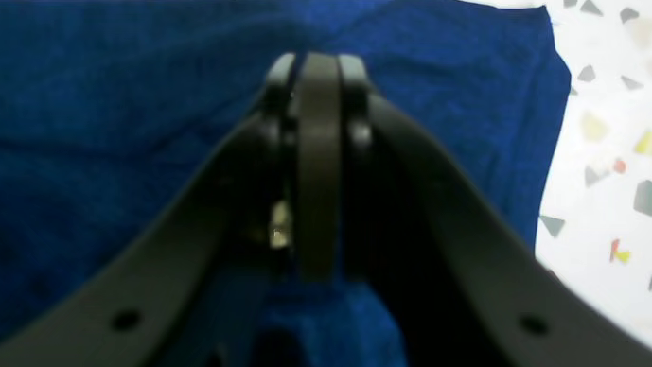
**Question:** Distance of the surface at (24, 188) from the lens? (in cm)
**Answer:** 17.9 centimeters.

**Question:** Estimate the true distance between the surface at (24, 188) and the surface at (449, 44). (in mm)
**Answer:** 165 millimeters.

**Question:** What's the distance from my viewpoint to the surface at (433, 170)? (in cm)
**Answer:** 8.5 centimeters.

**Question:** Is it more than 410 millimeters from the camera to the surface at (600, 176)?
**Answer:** No.

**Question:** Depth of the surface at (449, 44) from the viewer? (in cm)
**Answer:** 20.2 centimeters.

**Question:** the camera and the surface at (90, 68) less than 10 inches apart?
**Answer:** Yes.

